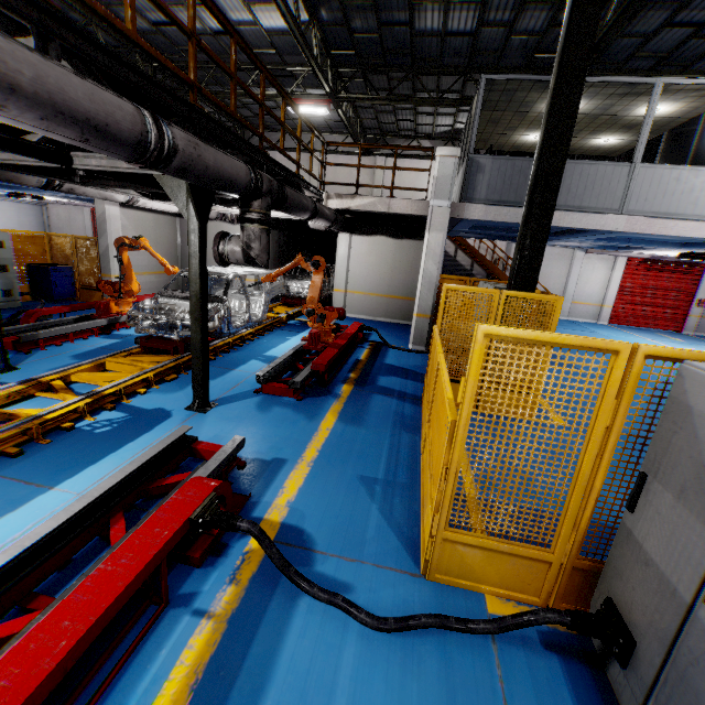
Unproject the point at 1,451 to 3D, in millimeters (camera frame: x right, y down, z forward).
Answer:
(-3997, 1123, 4016)

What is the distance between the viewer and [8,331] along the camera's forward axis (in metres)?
7.52

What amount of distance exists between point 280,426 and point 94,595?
10.9 ft

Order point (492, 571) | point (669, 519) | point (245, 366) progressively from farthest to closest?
point (245, 366), point (492, 571), point (669, 519)

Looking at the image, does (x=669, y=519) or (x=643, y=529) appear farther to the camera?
(x=643, y=529)

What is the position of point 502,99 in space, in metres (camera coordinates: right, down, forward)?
(4.23, -7.10, 9.91)

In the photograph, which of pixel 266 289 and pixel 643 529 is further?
pixel 266 289

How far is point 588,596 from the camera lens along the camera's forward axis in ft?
9.23

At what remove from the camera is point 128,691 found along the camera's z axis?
2109 millimetres

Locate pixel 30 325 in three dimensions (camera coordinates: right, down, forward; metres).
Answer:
(-7.15, -0.60, 7.82)

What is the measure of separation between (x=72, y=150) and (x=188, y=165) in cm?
275

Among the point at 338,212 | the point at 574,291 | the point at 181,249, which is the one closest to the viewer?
the point at 338,212

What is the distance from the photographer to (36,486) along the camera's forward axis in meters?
3.65

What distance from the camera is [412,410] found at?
6363 mm

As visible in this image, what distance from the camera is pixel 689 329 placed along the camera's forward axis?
1961cm

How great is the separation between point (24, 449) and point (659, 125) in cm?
1653

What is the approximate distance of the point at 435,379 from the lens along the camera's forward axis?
4.58 meters

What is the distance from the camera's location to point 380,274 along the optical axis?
14.1 meters

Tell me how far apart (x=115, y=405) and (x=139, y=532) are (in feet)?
11.7

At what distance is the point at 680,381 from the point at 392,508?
9.08ft

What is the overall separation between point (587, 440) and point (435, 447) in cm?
145

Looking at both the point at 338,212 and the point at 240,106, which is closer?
the point at 338,212

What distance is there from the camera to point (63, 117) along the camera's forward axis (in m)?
2.43
